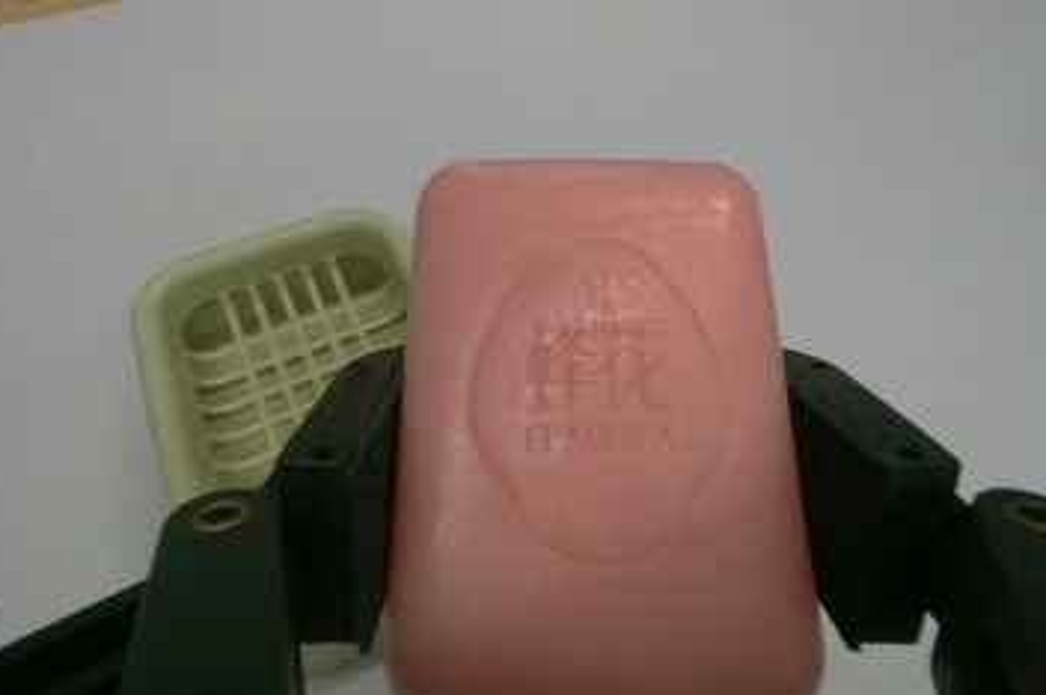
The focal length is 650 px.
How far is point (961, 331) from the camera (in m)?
0.231
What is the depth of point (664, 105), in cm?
28.7
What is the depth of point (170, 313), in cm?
19.1
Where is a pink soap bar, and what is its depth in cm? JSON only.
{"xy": [604, 589], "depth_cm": 6.7}
